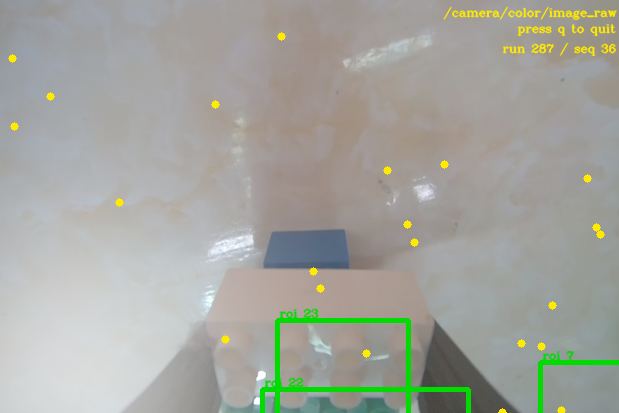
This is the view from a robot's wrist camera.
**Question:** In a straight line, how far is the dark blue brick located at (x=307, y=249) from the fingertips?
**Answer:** Distance from the fingertips to the dark blue brick located at (x=307, y=249): 1.0 inches.

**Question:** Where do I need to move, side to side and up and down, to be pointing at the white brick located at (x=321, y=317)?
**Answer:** Centering the claw on the white brick located at (x=321, y=317) means moving it 0.1 inches to the right and 1.0 inches up.

